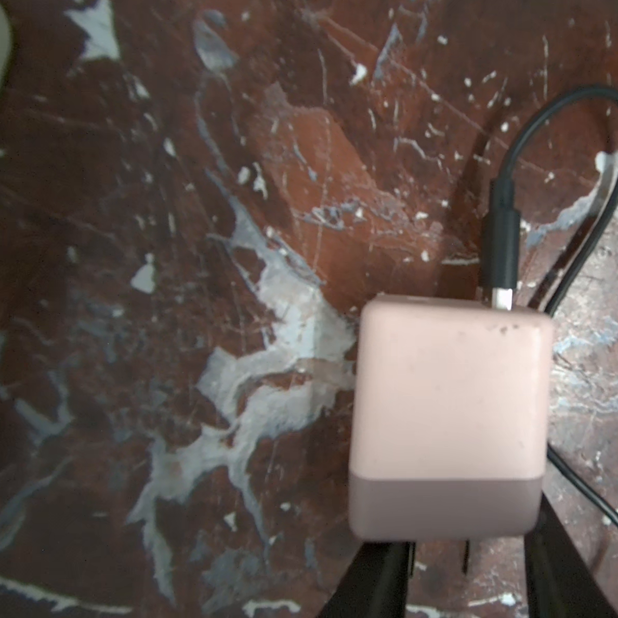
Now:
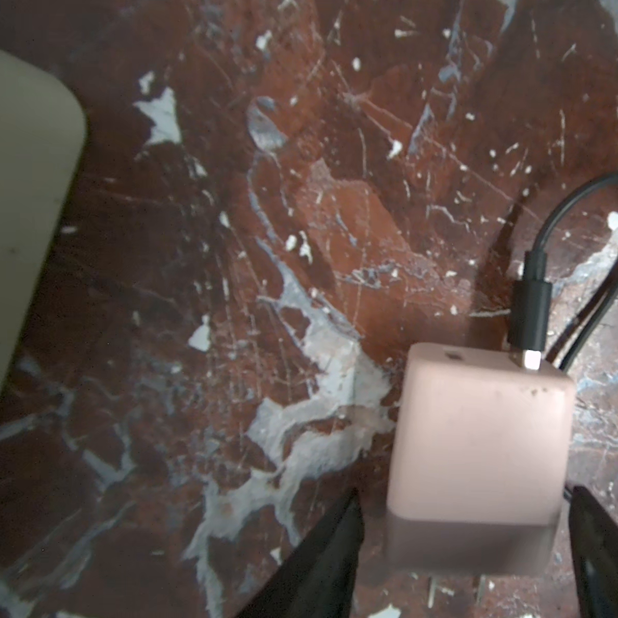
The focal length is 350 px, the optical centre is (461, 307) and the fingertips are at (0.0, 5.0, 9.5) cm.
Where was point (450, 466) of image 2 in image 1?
[416, 412]
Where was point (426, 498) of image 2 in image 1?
[389, 454]
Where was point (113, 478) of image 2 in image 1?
[49, 432]
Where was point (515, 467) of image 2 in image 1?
[487, 415]
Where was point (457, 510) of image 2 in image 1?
[424, 461]
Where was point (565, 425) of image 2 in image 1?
[542, 368]
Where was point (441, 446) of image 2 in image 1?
[401, 394]
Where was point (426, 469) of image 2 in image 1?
[387, 420]
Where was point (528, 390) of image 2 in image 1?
[496, 328]
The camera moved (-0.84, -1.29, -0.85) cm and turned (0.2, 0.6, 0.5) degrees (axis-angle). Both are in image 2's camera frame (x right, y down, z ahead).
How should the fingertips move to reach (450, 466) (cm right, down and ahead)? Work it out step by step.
Same point in image 1: (416, 412)
Lens distortion: small
Corrected for the turn = (416, 412) rotated by (-0.2, -0.6, -0.5) degrees = (413, 414)
Shift in y = 414 - 466 = -52 px
Pixels from centre = 414 - 307 = 107 px
Depth = (focal length × move down - pixels from centre × move ahead) / shift = (350 × (-1.29) - 107 × (-0.85)) / (-52) = (-451.5 - (-90.95)) / (-52) = -360.55 / (-52) = 6.9 cm
Right of the camera ≈ -0.2 cm
Down from the camera ≈ 3.0 cm
Offset = (right, down, depth) - fingertips = (-0.2, 3.0, 6.9) - (0.0, 5.0, 9.5) = (-0.2, -2.0, -2.6) cm
Between the fingers? no
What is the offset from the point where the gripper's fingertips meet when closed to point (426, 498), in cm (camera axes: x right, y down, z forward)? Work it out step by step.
Same point in image 1: (389, 454)
Lens distortion: small
Corrected for the turn = (389, 454) rotated by (-0.2, -0.6, -0.5) degrees = (386, 456)
Shift in y = 456 - 498 = -42 px
Pixels from centre = 456 - 307 = 149 px
Depth = (focal length × move down - pixels from centre × move ahead) / shift = (350 × (-1.29) - 149 × (-0.85)) / (-42) = (-451.5 - (-126.65)) / (-42) = -324.85 / (-42) = 7.7 cm
Right of the camera ≈ -0.8 cm
Down from the camera ≈ 4.0 cm
Offset = (right, down, depth) - fingertips = (-0.8, 4.0, 7.7) - (0.0, 5.0, 9.5) = (-0.8, -1.0, -1.8) cm
Between the fingers? maybe
